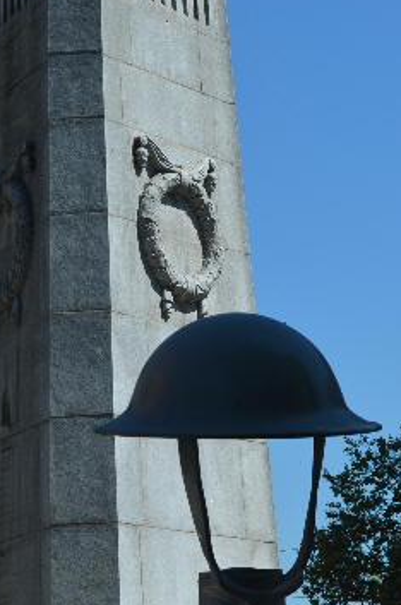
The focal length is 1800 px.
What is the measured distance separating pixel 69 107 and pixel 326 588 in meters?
36.1

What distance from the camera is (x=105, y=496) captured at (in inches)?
493

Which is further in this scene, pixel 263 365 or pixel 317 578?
pixel 317 578

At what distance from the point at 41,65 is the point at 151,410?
8021 mm

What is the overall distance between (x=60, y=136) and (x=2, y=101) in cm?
113

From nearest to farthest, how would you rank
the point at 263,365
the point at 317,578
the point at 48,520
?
1. the point at 263,365
2. the point at 48,520
3. the point at 317,578

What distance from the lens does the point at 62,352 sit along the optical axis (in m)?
12.9

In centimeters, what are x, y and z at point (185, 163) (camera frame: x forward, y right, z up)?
(1401, -11, 108)

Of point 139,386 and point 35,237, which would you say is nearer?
point 139,386

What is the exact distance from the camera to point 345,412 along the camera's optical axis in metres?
5.89

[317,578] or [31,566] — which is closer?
[31,566]

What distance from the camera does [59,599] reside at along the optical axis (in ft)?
40.6

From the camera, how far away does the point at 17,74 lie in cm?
1409

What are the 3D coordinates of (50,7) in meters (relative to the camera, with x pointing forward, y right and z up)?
(13.68, -1.15, 2.26)

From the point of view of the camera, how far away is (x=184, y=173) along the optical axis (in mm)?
13891

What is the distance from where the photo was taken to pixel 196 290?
13.8 meters

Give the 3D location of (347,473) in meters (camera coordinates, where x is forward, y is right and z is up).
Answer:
(50.90, 4.10, -4.80)

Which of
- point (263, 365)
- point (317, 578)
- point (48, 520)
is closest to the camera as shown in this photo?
point (263, 365)

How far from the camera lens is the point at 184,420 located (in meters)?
5.78

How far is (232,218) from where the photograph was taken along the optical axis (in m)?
14.5

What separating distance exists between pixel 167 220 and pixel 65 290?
1.11 metres

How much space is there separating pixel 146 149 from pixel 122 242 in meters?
0.81

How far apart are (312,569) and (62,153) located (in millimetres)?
36490
